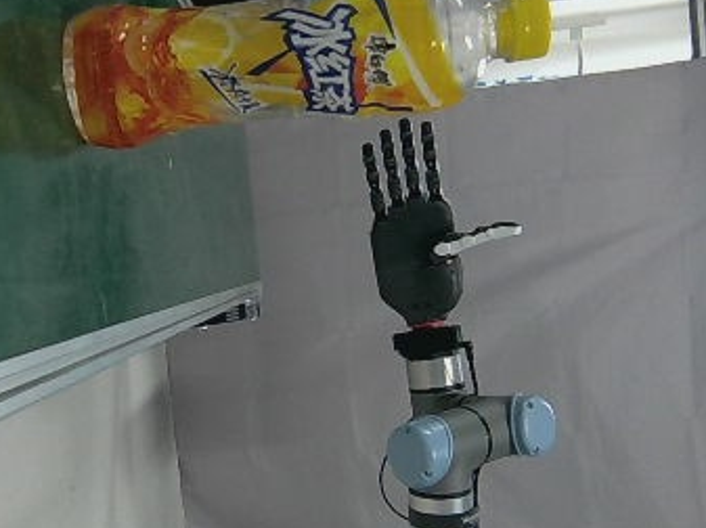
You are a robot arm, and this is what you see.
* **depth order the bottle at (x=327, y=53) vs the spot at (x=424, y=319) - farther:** the spot at (x=424, y=319)
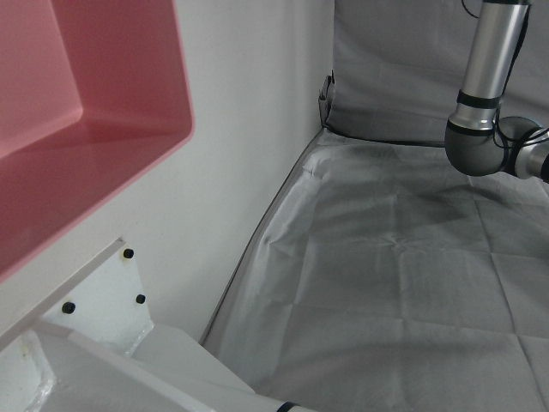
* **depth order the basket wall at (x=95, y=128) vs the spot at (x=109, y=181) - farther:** the basket wall at (x=95, y=128)
